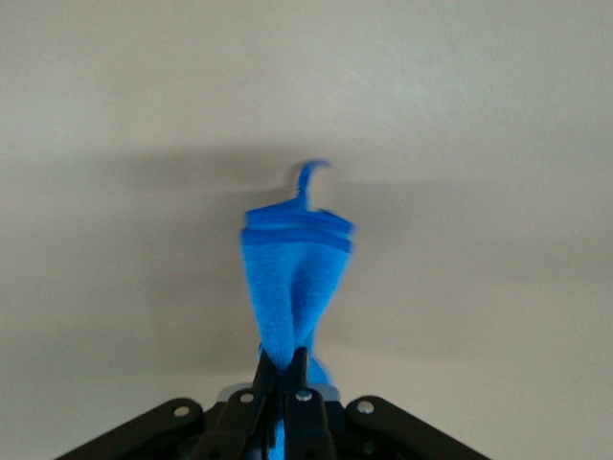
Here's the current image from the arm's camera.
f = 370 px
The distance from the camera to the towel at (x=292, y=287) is 0.16 m.
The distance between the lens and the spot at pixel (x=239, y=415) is 0.11 m.
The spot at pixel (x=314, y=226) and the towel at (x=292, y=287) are 0.03 m apart.
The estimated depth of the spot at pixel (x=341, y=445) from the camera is 0.11 m.
